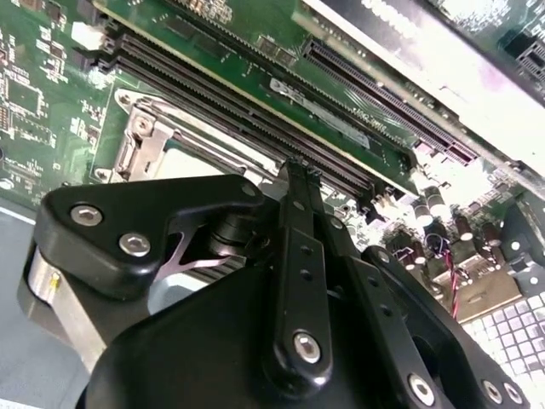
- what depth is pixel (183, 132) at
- around 16.3 cm
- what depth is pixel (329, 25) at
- around 6.5 cm
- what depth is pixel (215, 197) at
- around 10.1 cm
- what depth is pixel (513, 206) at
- around 17.3 cm
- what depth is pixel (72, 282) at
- around 6.9 cm
